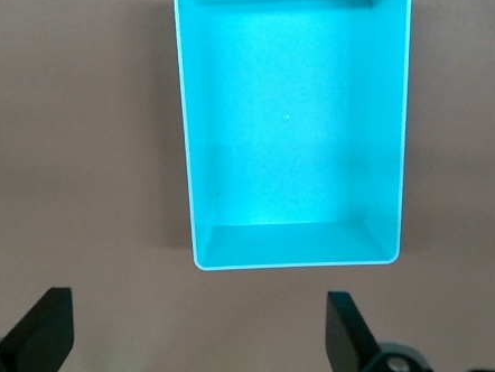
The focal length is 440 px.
In the pointing direction, the distance still to close between the jaws and the glossy turquoise plastic box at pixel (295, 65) is 40.6 cm.
The planar move that aligns the end effector with the glossy turquoise plastic box is 9.5 cm right and 11.0 cm up.
